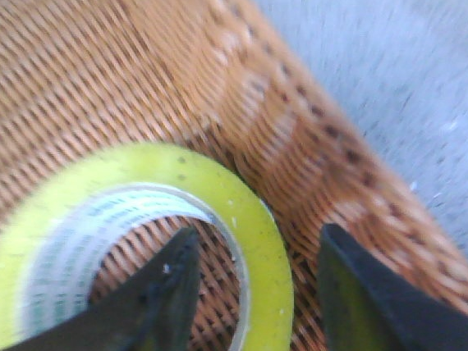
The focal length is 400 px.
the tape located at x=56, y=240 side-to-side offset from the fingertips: Left by 0.071m.
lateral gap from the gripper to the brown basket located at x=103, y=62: Left by 0.078m.
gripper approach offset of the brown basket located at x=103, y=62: 0.124m.
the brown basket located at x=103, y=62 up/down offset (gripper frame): Up by 0.044m.
